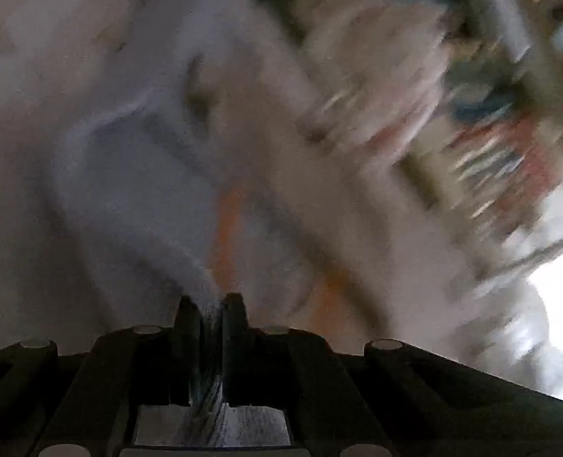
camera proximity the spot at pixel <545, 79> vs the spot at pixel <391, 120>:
The spot at pixel <391, 120>.
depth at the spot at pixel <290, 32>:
63.7 centimeters.
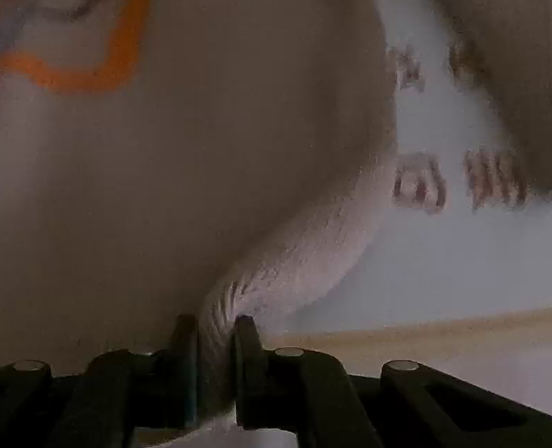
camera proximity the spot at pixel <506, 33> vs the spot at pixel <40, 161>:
The spot at pixel <40, 161>.
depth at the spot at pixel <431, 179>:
21.7 centimeters.
